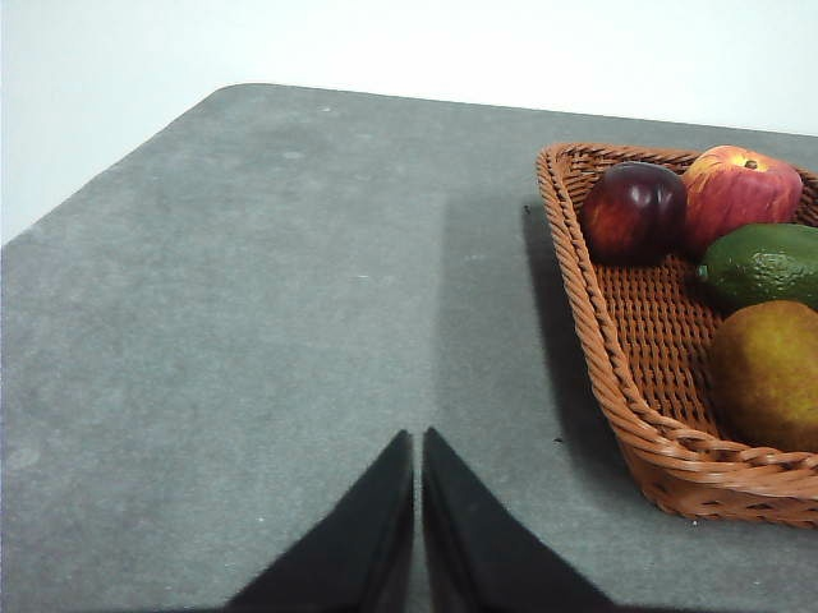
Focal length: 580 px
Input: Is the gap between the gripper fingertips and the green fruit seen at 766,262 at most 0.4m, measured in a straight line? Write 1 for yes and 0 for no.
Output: 1
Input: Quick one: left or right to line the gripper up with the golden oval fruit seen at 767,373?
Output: right
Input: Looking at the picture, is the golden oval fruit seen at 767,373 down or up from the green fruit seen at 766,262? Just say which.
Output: down
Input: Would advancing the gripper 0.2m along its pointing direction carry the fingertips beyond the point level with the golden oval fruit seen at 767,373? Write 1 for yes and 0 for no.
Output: 1
